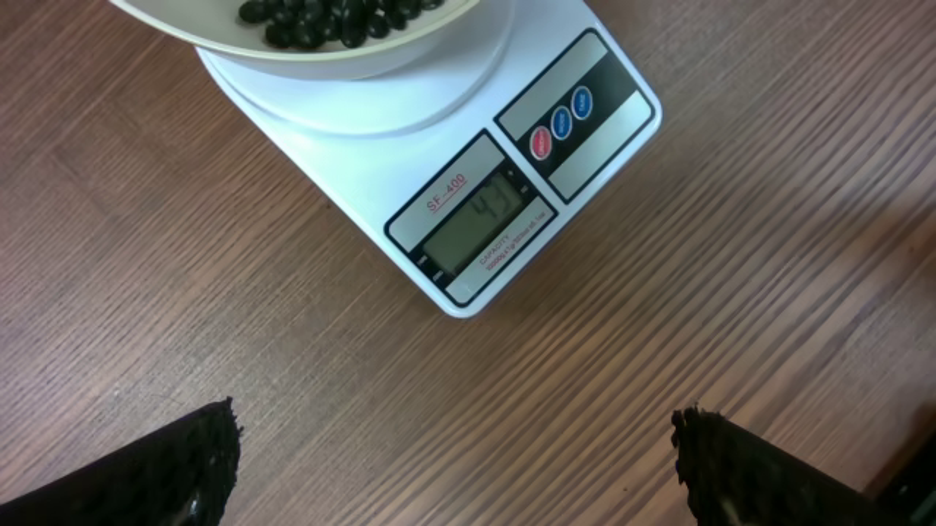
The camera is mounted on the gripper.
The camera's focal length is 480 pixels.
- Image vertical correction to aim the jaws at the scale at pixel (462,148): up
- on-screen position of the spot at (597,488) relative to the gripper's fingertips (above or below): below
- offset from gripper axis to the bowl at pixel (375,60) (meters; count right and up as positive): [-0.03, 0.06]
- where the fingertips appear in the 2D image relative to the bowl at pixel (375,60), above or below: below
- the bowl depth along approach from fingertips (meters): 0.09
